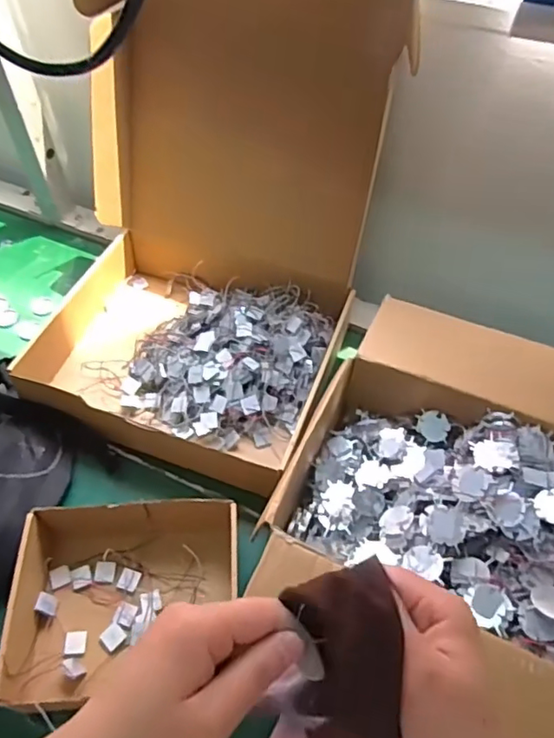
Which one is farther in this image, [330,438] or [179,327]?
[179,327]

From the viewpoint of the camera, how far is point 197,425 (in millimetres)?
716

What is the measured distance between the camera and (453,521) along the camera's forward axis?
0.51 m

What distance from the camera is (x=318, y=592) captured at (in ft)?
0.87

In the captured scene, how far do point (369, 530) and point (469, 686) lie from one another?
0.30 metres

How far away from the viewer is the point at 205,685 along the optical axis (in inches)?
9.49

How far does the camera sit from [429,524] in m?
0.51

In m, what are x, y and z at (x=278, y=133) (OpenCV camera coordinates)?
(0.002, -0.326, 0.791)

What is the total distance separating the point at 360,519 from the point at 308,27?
1.893 feet

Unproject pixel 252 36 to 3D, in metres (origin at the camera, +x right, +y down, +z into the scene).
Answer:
(-0.031, -0.417, 0.717)

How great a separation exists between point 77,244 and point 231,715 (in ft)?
2.85

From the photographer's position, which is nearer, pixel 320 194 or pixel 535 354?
pixel 535 354

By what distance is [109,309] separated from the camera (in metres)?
0.85

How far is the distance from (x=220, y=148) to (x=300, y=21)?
19.5 centimetres

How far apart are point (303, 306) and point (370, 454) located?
0.27m

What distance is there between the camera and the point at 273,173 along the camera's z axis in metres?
0.82

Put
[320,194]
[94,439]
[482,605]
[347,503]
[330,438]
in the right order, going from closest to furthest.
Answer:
[482,605] < [347,503] < [330,438] < [94,439] < [320,194]

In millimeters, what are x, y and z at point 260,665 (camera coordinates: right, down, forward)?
(-7, 129, 249)

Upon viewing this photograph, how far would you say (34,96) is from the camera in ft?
2.72

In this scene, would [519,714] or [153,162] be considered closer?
[519,714]

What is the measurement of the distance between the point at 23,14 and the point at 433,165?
616 millimetres

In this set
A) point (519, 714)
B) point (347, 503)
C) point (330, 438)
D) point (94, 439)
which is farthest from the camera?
point (94, 439)

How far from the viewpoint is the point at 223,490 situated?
670 mm
